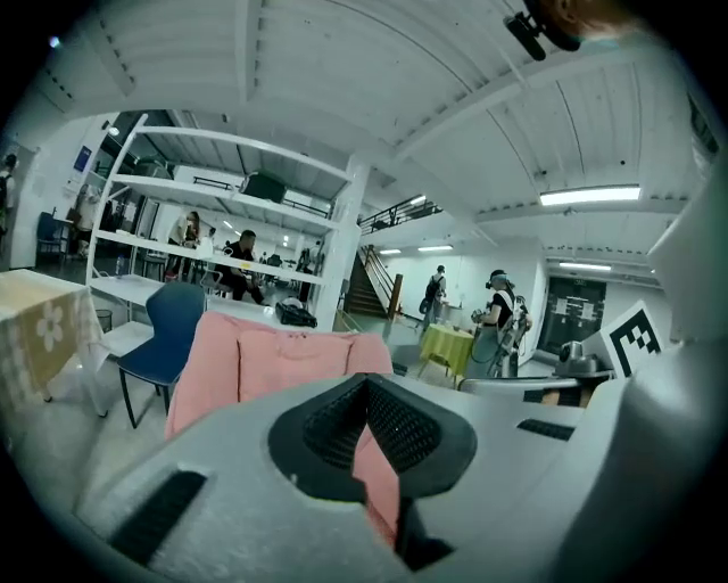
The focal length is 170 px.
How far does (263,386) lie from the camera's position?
41.5 cm

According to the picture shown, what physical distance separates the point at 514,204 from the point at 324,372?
335.5 cm

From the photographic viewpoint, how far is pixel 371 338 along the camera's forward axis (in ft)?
2.12

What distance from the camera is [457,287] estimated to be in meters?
3.88

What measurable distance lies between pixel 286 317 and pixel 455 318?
381.9 cm

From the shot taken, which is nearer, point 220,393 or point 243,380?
point 220,393

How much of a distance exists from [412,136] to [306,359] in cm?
228.3

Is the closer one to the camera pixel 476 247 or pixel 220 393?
pixel 220 393

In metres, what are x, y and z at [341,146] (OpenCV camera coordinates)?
(-0.243, -1.630, 1.625)

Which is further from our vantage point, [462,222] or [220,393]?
[462,222]

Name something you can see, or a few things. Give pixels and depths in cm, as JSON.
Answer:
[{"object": "pink lounger", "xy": [279, 353], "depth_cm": 47.2}]

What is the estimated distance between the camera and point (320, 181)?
130.5 centimetres

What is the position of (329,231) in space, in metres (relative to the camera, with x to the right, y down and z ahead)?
(-0.288, -0.487, 1.411)

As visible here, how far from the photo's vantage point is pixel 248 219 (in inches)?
55.18

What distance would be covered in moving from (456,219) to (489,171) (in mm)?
1089

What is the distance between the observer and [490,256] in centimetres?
331.6

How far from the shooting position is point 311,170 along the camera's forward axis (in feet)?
3.72

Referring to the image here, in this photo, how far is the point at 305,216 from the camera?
3.621ft
